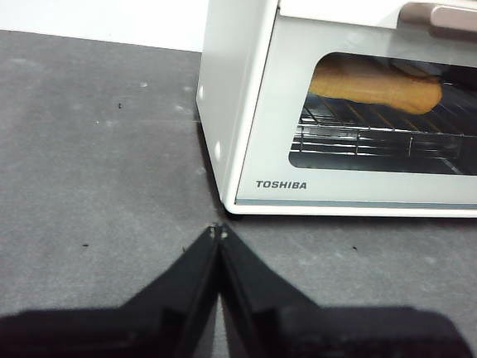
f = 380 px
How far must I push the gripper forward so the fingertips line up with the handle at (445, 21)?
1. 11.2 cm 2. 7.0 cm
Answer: 1
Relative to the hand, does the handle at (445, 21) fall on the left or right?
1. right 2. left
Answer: 1
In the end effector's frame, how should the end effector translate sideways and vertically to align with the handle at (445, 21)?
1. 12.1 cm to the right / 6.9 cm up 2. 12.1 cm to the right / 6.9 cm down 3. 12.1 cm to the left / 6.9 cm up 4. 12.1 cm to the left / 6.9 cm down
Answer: 1
